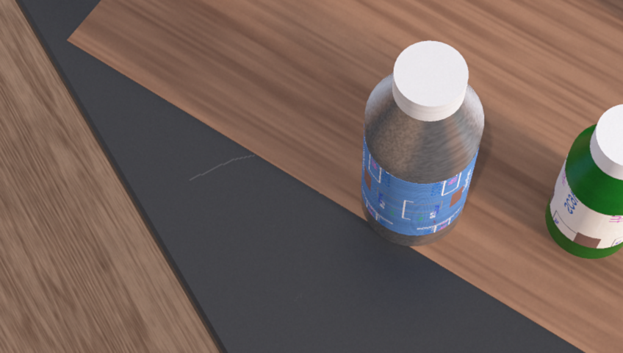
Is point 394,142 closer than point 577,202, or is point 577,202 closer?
point 394,142

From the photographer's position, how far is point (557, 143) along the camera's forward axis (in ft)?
1.950

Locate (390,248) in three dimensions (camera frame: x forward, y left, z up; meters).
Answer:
(0.573, -0.039, -0.036)

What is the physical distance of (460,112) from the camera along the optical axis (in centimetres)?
48.1

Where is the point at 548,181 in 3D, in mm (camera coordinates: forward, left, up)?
(586, -119, -2)

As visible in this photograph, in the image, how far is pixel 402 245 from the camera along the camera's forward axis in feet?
1.881

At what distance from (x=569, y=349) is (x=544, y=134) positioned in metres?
0.113

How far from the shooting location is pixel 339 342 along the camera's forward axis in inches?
21.83

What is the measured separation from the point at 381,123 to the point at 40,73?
1106mm

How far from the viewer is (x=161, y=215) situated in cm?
58.3

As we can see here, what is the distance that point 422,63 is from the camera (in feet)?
1.539

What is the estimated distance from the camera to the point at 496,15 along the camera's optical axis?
0.626 metres

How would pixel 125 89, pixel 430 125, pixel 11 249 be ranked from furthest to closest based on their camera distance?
pixel 11 249 → pixel 125 89 → pixel 430 125

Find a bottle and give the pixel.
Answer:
[420, 145]

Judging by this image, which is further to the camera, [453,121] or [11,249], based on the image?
[11,249]

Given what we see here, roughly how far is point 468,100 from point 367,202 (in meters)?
0.093

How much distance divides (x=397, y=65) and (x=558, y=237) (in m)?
0.149

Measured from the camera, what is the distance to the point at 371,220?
1.872ft
